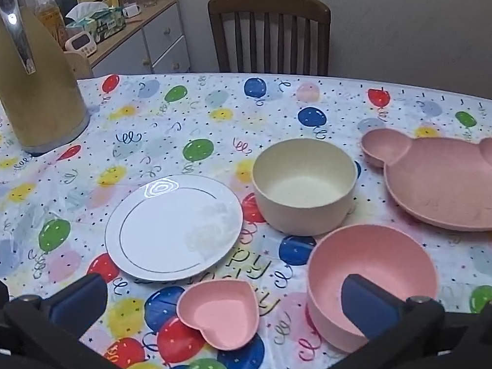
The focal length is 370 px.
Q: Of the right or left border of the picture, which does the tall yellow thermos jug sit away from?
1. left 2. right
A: 2
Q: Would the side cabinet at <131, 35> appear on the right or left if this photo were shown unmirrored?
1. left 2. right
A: 1
